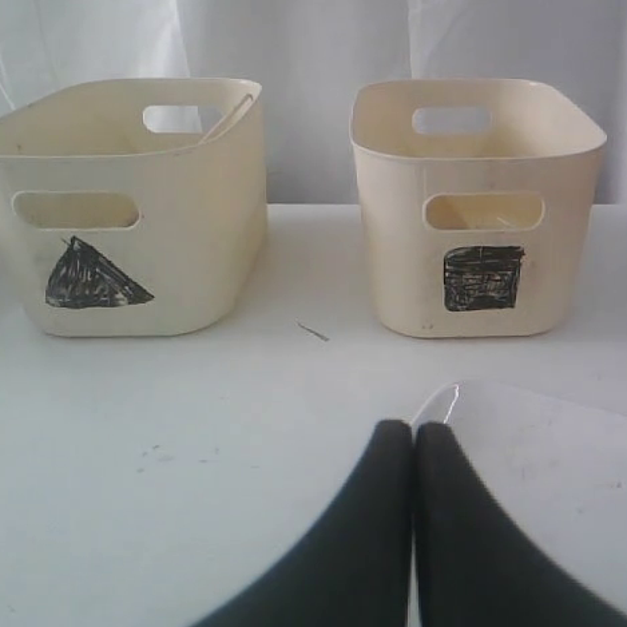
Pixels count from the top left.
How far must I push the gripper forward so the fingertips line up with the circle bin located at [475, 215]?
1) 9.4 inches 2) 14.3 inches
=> 2
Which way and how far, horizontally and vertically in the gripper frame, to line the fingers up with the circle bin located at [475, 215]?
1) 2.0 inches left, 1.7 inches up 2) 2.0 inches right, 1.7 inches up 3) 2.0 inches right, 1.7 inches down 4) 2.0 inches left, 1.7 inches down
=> 3
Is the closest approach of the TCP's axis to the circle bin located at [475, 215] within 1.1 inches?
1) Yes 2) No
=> 2
